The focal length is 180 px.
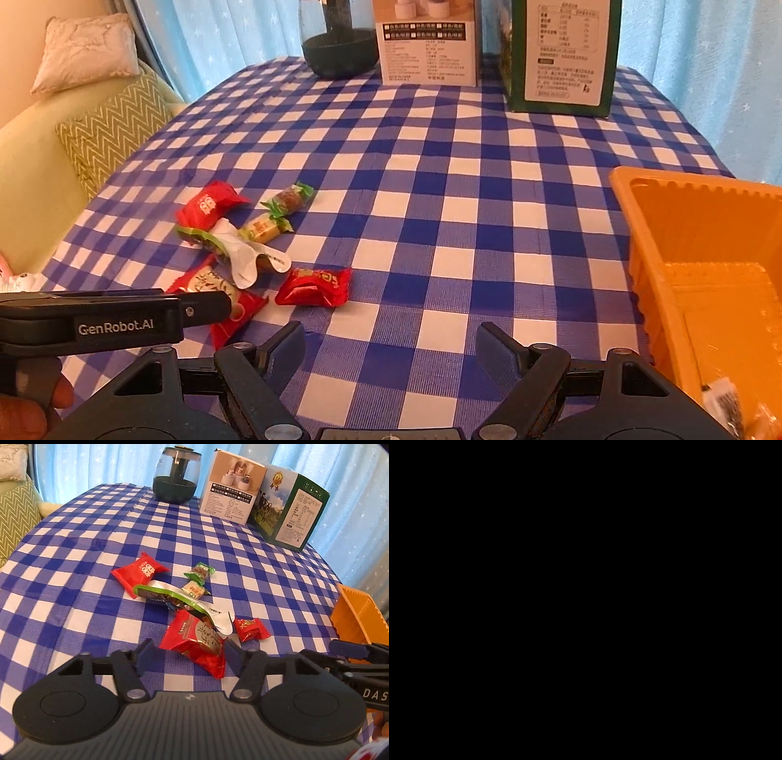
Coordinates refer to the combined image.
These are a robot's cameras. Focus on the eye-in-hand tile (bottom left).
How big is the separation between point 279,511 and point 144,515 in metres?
0.315

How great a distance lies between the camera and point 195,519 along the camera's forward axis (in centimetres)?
39.8

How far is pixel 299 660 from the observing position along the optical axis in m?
0.080

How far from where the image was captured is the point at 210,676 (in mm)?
167

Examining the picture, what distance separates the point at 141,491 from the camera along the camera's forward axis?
1.594ft

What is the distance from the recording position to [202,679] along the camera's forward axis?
0.163m

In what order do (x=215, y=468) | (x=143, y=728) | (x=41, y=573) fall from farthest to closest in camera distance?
(x=215, y=468) → (x=41, y=573) → (x=143, y=728)

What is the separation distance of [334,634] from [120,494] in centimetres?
62.7

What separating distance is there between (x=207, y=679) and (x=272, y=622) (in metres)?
0.130

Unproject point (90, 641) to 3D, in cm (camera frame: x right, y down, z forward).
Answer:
(-9.8, 4.4, 15.8)

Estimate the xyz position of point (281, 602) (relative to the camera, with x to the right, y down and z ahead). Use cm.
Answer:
(15.0, 0.7, 27.2)

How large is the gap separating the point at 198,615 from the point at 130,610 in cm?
7.6

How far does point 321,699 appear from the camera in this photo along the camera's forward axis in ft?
0.151

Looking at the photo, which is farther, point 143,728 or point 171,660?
point 171,660

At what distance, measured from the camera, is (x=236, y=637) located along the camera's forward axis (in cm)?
20.5

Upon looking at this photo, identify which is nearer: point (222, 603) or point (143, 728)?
point (143, 728)

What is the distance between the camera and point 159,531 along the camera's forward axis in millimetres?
323
